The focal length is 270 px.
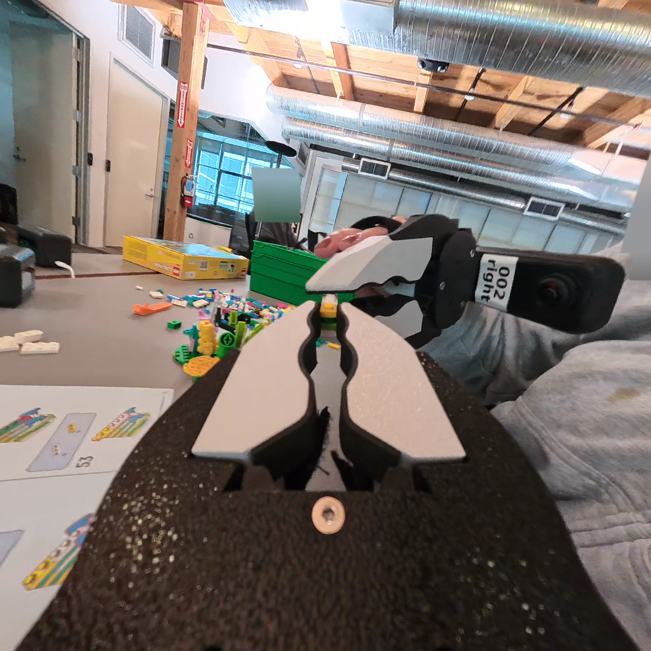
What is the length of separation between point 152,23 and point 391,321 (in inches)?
233.10

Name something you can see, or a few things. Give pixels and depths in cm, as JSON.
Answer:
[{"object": "green bin", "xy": [278, 271], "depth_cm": 69.5}, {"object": "yellow set box", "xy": [183, 257], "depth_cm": 62.7}, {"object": "orange brick separator", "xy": [151, 308], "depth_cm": 41.1}, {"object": "table", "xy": [88, 327], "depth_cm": 32.4}, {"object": "open instruction booklet", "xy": [70, 430], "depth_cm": 18.6}]

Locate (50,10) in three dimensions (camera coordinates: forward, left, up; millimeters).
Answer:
(2783, 2807, 3214)

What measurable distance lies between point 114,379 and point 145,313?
0.180 metres

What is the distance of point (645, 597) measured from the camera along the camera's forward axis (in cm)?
12.4

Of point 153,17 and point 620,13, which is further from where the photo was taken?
point 153,17

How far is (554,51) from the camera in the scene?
6.622 ft

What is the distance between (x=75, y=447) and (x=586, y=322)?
1.045ft

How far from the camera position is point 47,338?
0.280 metres

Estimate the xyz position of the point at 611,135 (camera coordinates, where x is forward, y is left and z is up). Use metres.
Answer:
(3.569, -3.733, 2.488)

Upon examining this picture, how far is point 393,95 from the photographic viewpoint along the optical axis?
14.405 feet

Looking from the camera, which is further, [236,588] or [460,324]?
[460,324]

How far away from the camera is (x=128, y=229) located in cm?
434.4

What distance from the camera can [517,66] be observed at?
7.203ft

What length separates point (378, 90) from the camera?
4.387 metres

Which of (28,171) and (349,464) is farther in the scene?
(28,171)

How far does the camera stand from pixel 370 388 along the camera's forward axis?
8.1cm

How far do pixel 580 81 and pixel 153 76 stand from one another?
512.9cm
